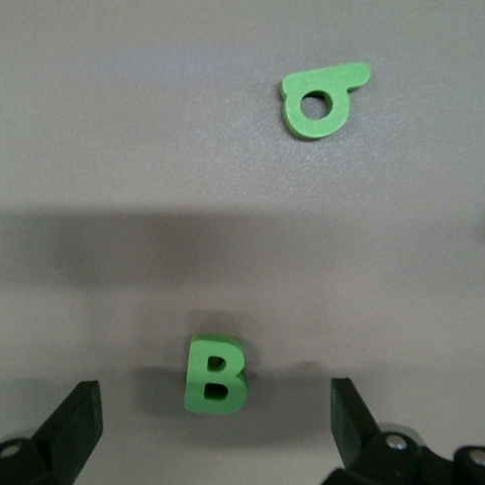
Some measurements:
Operator: How distant is the small green letter at [216, 388] from the gripper fingertips? Reply in plain English.
Robot: Approximately 3 mm.
